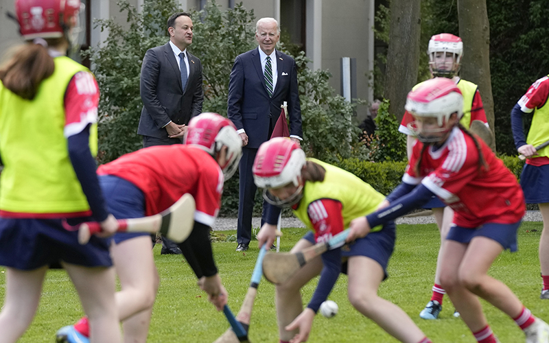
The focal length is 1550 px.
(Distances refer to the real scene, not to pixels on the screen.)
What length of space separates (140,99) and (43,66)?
17.7m

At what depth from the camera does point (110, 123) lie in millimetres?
24141

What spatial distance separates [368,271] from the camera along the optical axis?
7.60m

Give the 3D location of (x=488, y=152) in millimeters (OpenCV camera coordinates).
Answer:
(1102, -97, 8008)

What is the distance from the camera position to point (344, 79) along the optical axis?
30.1m

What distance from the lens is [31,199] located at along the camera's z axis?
19.9 feet

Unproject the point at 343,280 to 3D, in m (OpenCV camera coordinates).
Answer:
(0.59, 0.93, 13.31)

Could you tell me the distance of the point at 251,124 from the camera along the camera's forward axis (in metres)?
16.6

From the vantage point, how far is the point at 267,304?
11.4m

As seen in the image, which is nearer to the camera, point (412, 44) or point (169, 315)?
point (169, 315)

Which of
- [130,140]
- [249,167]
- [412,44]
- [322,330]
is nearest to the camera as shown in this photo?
[322,330]

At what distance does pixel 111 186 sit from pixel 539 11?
33492 mm

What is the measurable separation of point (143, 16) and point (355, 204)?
17.6 metres

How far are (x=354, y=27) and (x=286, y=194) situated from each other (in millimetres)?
38685

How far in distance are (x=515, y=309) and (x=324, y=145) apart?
17.0 metres

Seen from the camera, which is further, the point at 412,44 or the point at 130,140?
the point at 412,44

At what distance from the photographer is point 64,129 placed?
6.00 metres

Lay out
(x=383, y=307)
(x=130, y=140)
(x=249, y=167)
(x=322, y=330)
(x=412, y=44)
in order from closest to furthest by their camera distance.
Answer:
1. (x=383, y=307)
2. (x=322, y=330)
3. (x=249, y=167)
4. (x=130, y=140)
5. (x=412, y=44)

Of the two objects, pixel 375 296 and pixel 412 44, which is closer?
pixel 375 296

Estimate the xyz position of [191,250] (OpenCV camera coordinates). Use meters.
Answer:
(-0.42, 0.40, 7.91)

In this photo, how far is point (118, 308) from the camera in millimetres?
7016

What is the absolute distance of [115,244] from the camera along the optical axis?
7320 millimetres

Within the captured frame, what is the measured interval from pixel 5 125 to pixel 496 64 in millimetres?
36630
